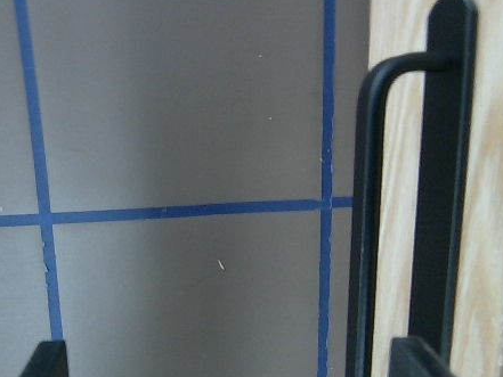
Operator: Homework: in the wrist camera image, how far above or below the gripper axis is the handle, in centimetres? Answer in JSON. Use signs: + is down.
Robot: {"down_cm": -9.0}
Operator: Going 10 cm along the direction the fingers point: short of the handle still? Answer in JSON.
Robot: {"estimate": false}
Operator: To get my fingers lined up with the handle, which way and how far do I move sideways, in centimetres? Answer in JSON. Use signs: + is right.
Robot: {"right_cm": 9.3}
